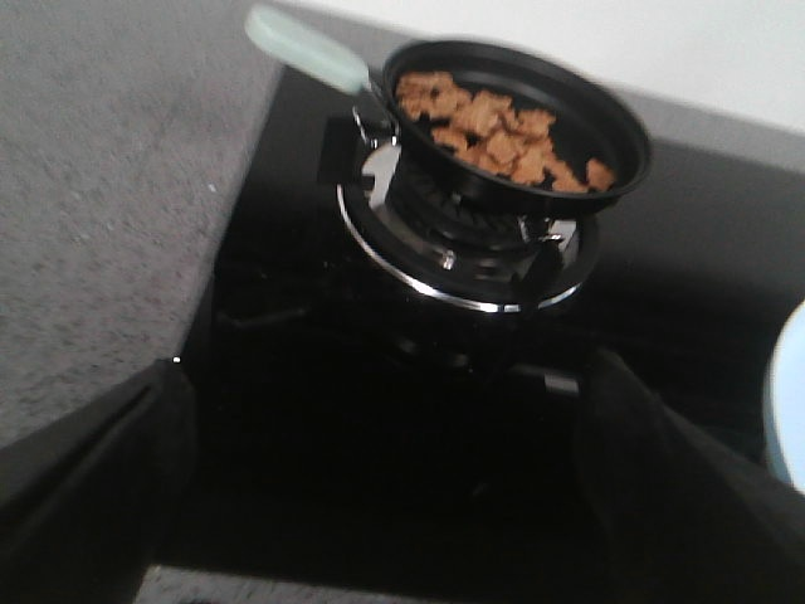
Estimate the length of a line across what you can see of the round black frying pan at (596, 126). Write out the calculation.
Actual span ≈ 21.7 cm
Edge pixels: (248, 35), (639, 181)
Span in pixels = √((639 − 248)² + (181 − 35)²) = 417 px
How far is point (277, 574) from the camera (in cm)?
24.2
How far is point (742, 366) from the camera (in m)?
0.39
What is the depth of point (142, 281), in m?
0.32
